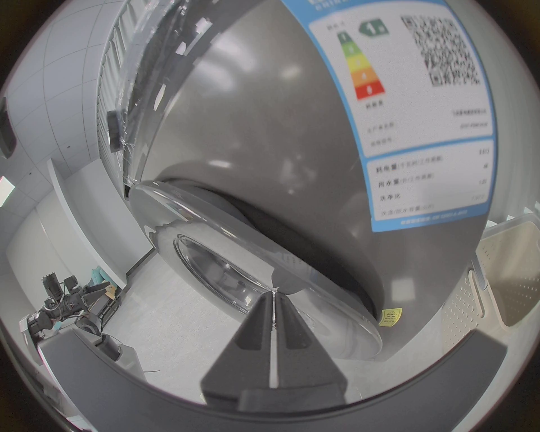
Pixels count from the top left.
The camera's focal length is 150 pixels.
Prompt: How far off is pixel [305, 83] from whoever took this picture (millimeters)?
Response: Around 38 mm.

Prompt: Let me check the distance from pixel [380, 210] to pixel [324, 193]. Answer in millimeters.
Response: Around 25 mm.

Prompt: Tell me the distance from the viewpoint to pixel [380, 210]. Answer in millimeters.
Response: Around 53 mm.

